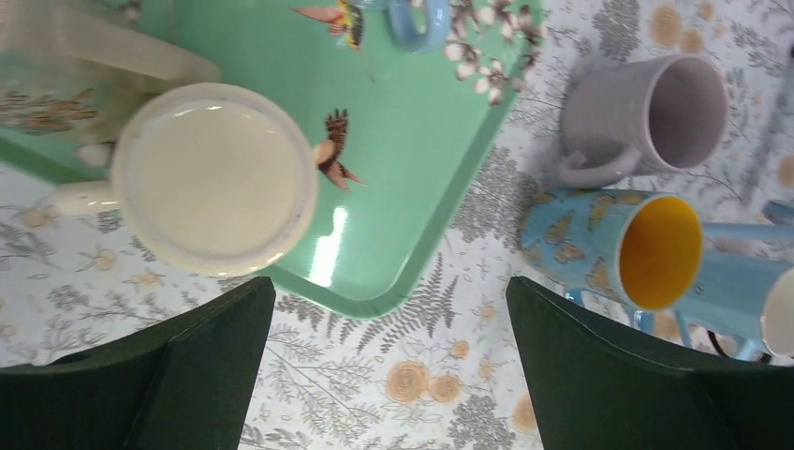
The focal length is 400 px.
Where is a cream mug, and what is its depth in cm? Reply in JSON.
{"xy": [211, 187], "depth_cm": 20.7}
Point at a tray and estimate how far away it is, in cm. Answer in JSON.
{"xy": [425, 122], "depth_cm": 32.9}
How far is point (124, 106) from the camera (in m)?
0.23
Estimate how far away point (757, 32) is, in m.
0.44
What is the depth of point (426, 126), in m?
0.33
